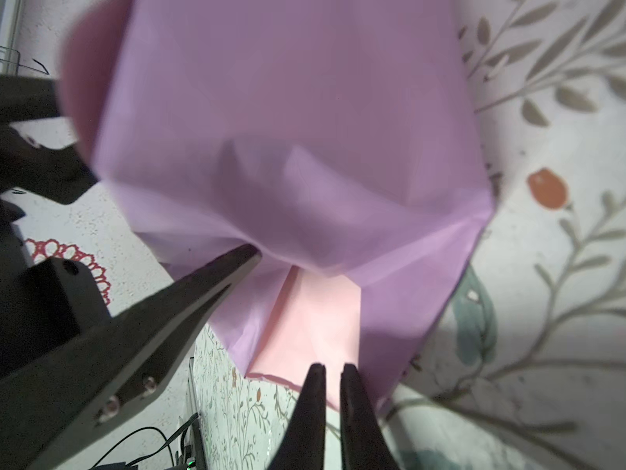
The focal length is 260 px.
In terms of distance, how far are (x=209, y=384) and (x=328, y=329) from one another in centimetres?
35.1

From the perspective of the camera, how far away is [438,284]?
75 millimetres

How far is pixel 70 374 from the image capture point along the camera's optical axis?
74 mm

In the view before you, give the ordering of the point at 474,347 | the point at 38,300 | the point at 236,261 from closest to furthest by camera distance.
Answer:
the point at 474,347 < the point at 236,261 < the point at 38,300

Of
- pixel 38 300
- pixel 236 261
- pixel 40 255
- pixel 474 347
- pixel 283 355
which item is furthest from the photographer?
pixel 40 255

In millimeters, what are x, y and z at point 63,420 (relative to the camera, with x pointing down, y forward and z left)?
(43, 72, 62)

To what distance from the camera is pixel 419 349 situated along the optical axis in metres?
0.081

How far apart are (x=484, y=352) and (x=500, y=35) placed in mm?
78

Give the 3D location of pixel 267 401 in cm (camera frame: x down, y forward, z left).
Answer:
(10.9, 19.1, 3.1)

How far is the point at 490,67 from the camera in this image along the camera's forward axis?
2.63 inches

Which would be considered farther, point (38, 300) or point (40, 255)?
point (40, 255)

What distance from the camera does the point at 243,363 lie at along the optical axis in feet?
0.550

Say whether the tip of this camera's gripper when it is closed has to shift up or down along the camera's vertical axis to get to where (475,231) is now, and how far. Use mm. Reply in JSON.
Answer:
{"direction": "up", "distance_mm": 49}

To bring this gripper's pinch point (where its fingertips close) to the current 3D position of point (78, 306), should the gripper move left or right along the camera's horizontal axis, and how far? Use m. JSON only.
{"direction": "left", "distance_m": 0.107}

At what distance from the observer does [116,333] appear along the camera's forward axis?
0.080 meters

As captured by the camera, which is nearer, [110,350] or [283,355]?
[110,350]

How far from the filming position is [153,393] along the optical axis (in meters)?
0.106

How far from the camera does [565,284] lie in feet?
0.164

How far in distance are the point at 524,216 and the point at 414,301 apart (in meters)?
0.038

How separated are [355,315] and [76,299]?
121mm

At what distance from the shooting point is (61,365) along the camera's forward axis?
0.074 meters

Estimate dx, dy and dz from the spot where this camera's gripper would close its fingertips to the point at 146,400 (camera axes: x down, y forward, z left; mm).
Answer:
(10, 10, 69)

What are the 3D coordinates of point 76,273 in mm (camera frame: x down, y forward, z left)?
(17, 133, 110)

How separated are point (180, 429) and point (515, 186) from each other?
564mm

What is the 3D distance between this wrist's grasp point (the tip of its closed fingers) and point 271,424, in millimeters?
117

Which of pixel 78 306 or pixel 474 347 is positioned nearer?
pixel 474 347

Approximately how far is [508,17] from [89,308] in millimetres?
183
